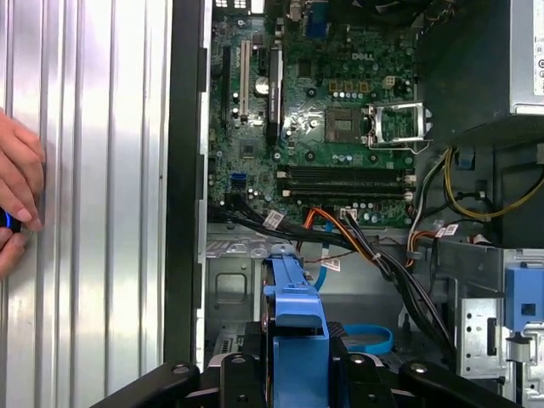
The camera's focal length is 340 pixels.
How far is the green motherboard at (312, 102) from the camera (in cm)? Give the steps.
True span ≈ 20.6 cm
Edges: (308, 207), (315, 33)
Apparent span = √((315 - 308)² + (207 - 33)²) = 174 px
Depth = focal length × true span / apparent span = 340 × 20.6 / 174 = 40.3 cm
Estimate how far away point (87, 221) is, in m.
0.398
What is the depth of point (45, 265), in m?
0.394
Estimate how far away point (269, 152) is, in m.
0.393
